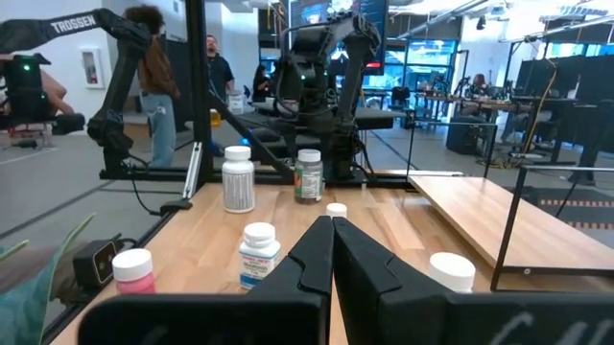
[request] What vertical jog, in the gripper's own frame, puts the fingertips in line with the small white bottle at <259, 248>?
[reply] 16.4 cm down
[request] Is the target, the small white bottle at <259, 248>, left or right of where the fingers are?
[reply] Left
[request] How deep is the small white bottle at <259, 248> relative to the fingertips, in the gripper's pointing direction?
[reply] Approximately 23.0 cm
